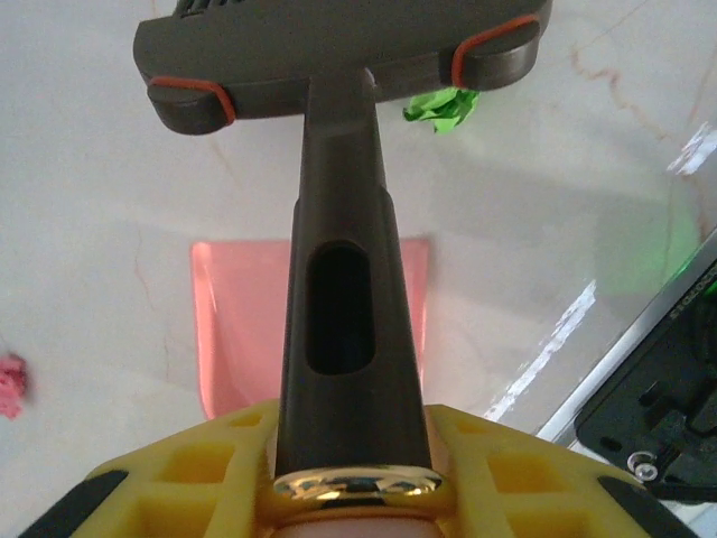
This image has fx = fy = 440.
Between point (x=63, y=378) and the green paper scrap at (x=443, y=109), the one that lies farther from the camera is point (x=63, y=378).
Relative to the camera, the dark brush handle at (x=342, y=303) sits at a depth of 0.088 m.
Looking at point (x=20, y=508) and the dustpan at (x=241, y=325), what sits nearer the lens is the dustpan at (x=241, y=325).
The estimated distance from the dark brush handle at (x=342, y=303) to the dustpan at (x=241, y=325) is 0.206 m.
The distance between the lens and point (x=342, y=123) is 0.117 m.
Out of point (x=559, y=52) and point (x=245, y=189), the one further from the camera is point (x=245, y=189).
In the real scene, the green paper scrap at (x=443, y=109) and point (x=63, y=378) are separated by 0.348 m, point to point.
The depth of point (x=184, y=418) is 0.319 m.
